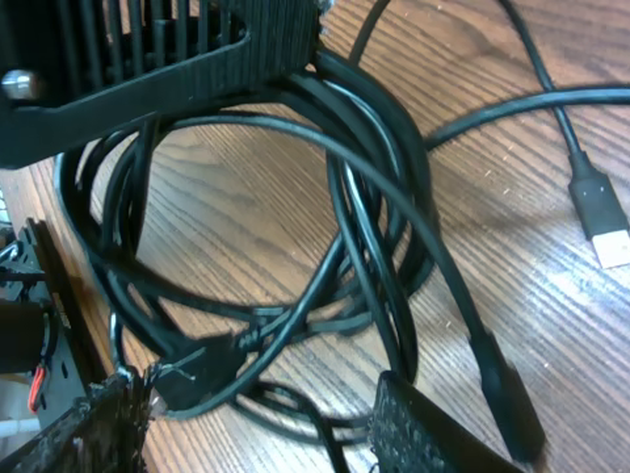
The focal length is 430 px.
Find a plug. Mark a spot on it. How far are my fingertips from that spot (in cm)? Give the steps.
Where the fingertips would meet: pixel (266, 390), depth ≈ 9.5 cm
Plug: pixel (604, 221), depth ≈ 17.7 cm
Ahead = object depth - fingertip depth = 17.7 - 9.5 = 8.2 cm
Right of the fingertips ≈ 14.2 cm
Down from the fingertips ≈ -4.0 cm
Total distance = sqrt(ahead^2 + right^2 + down^2) = sqrt(8.2^2 + 14.2^2 + (-4.0)^2) = 16.9 cm
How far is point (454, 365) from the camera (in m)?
0.20
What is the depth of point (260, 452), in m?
0.26
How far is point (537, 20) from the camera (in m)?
0.21
